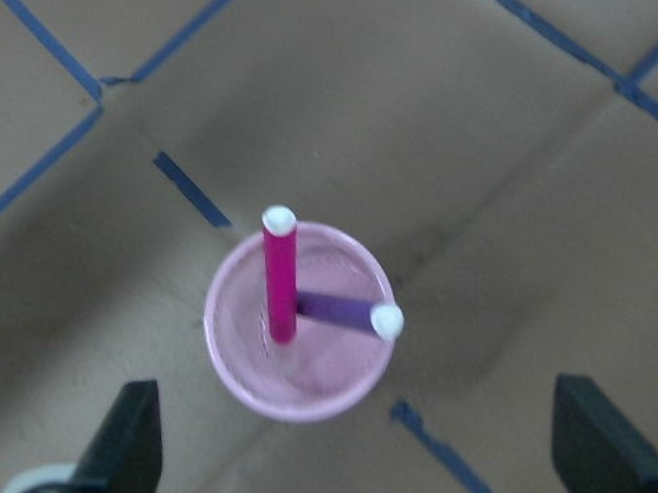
The pink pen appears at a camera distance of 28.8 cm.
Aligning the claw with the pink pen in the gripper's frame takes 2.4 cm left and 1.9 cm up.
